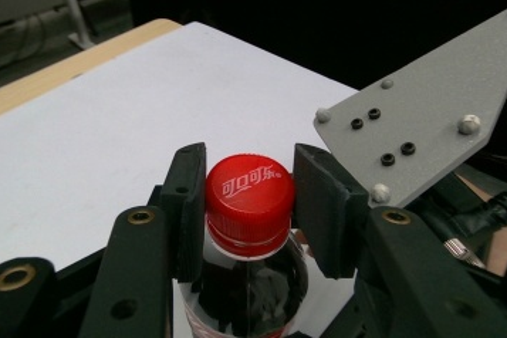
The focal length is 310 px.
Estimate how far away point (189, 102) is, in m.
0.447
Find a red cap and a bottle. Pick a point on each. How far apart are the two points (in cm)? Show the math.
Red cap: pixel (250, 192), depth ≈ 9.7 cm
Bottle: pixel (244, 297), depth ≈ 11.6 cm
Gap across the image ≈ 4.1 cm
Depth gap = 11.6 - 9.7 = 1.9 cm
Distance = sqrt(gap across the image^2 + depth gap^2) = sqrt(4.1^2 + 1.9^2) = 4.5 cm
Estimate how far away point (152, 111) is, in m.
0.434
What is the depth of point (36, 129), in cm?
40.4
